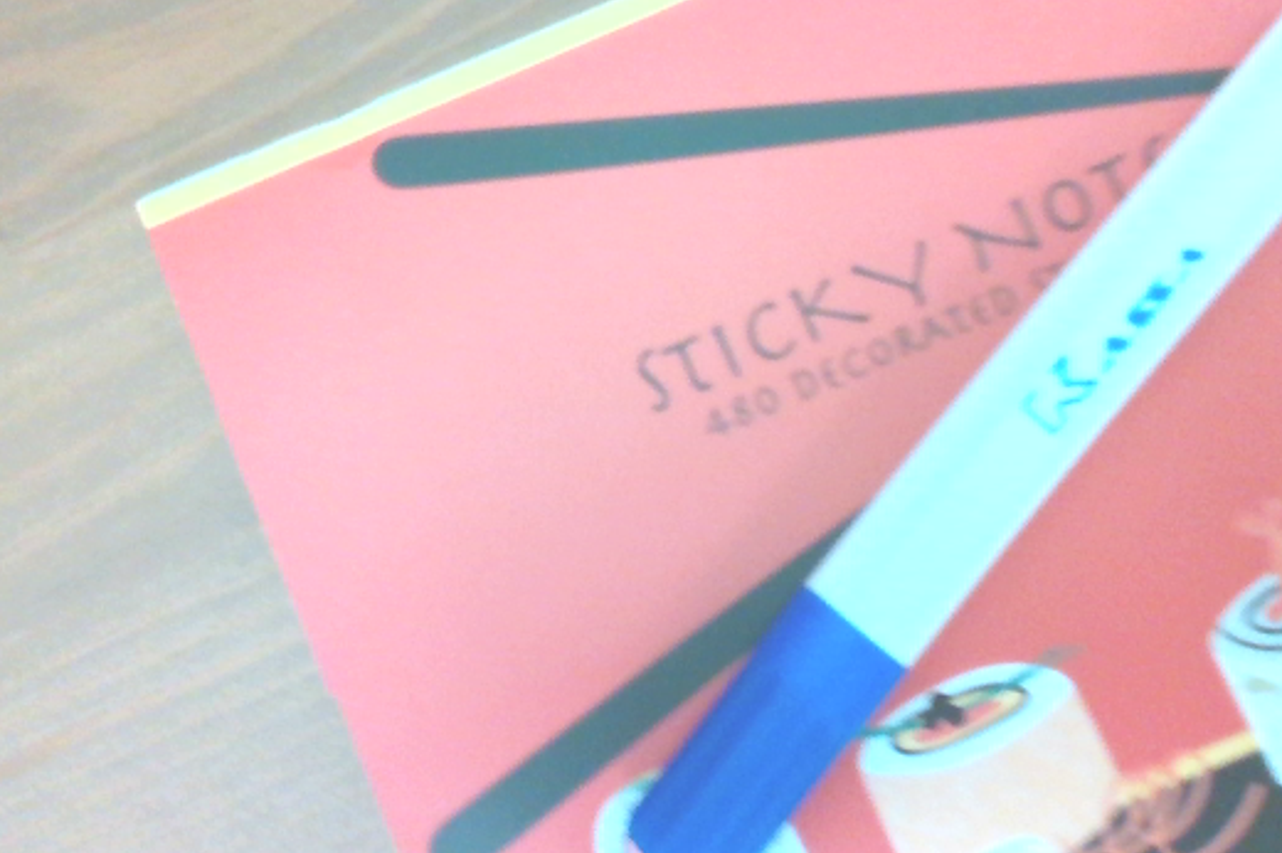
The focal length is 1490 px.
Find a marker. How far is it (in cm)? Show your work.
Location: (1066, 395)
Edge pixels: (964, 390), (1067, 475)
Size in the image = sqrt((1067 - 964)**2 + (475 - 390)**2) = 134 px
Actual size ~ 1.5 cm
Depth = focal length * actual size / size in the image = 1490 * 1.5 / 134 = 16.7 cm
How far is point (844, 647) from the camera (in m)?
0.171
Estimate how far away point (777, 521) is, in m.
0.185
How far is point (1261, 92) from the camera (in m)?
0.177
